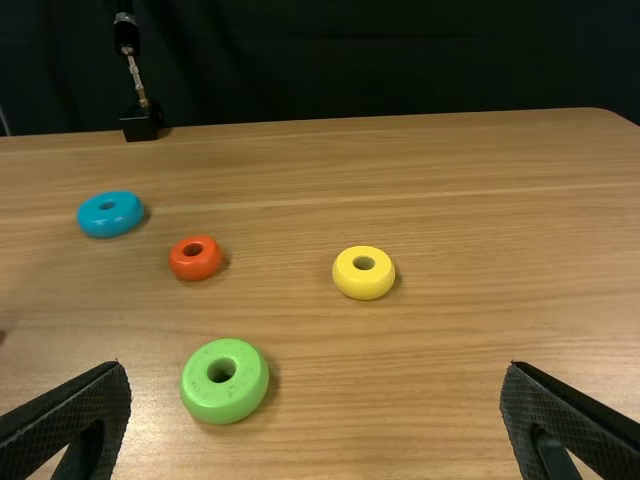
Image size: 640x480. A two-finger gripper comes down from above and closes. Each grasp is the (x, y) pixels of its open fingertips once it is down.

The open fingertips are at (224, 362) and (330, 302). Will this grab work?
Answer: No

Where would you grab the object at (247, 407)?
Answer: [[166, 413], [283, 364]]

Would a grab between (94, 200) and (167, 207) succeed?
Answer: No

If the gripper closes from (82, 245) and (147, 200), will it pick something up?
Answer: Yes

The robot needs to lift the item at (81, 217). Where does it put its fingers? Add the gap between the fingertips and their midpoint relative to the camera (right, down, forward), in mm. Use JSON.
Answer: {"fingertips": [[70, 234], [154, 206]], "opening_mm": 82, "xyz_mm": [-203, -23, 393]}

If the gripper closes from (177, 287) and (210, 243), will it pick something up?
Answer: Yes

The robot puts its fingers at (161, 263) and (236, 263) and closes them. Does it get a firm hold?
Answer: Yes

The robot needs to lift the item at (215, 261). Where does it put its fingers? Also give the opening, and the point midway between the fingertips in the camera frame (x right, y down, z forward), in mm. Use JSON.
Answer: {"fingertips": [[159, 275], [234, 253]], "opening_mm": 65, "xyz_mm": [-99, 20, 334]}

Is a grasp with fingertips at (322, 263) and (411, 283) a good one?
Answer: Yes

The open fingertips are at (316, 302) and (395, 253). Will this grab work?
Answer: Yes

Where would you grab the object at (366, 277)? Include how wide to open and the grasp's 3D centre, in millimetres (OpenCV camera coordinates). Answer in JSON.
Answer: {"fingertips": [[319, 276], [406, 282]], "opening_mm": 69, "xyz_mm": [39, 30, 311]}

